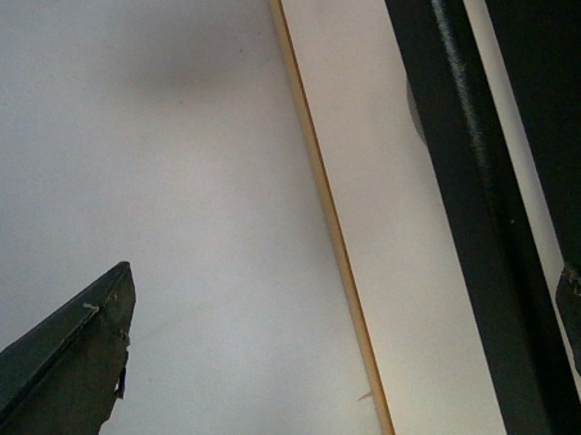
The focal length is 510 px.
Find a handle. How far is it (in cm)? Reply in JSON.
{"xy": [447, 172], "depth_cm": 8.7}
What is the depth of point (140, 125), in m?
0.222
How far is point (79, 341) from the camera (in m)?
0.078
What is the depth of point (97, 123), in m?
0.217
